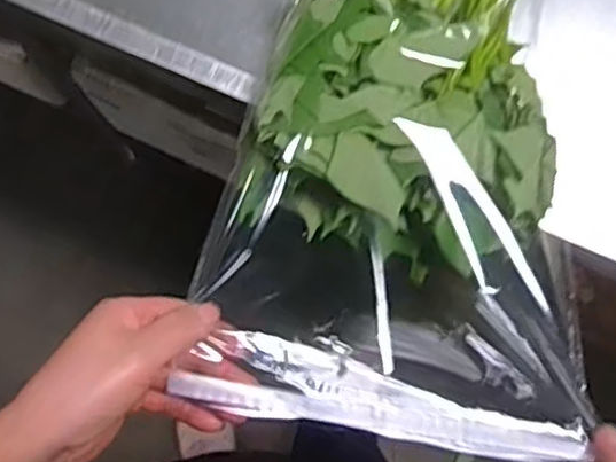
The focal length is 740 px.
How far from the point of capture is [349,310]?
0.451m

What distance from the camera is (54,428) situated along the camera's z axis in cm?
36.3

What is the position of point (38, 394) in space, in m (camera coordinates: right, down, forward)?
(-0.134, 0.080, 0.367)

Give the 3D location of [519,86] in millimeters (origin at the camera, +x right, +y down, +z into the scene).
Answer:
(137, -96, 486)

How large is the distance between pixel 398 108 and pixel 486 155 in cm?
5.9

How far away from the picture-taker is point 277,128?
0.441 meters

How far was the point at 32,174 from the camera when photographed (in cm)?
132.3

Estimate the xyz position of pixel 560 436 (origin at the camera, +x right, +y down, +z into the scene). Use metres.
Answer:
(0.138, 0.112, 0.431)

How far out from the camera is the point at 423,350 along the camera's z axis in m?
0.476

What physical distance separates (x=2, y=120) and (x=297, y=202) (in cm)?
100.2

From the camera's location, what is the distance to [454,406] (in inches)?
17.14

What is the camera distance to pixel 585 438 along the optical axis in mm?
430

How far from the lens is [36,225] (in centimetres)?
134.4

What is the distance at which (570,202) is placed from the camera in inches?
22.85

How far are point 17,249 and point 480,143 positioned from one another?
3.623 ft
